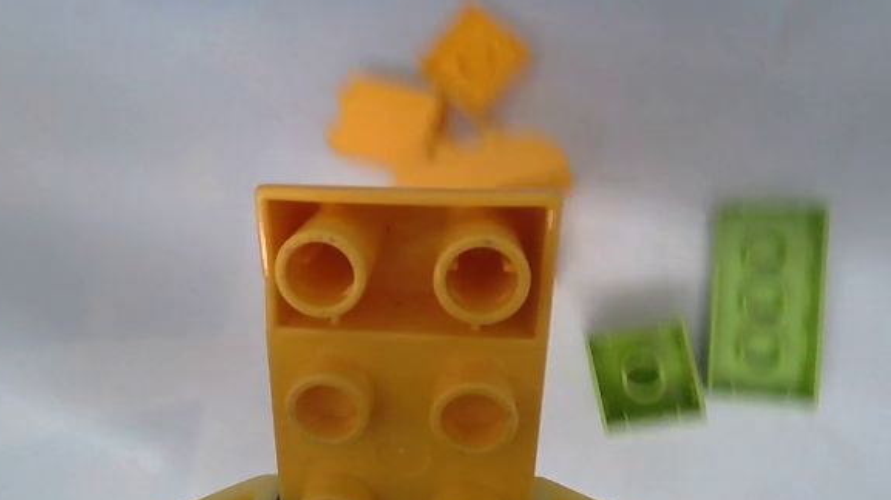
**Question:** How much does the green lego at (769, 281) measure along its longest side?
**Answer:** 6.2 cm

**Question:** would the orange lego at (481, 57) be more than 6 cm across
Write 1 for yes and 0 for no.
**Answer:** 0

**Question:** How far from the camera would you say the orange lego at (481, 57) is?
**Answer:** 22.4 cm

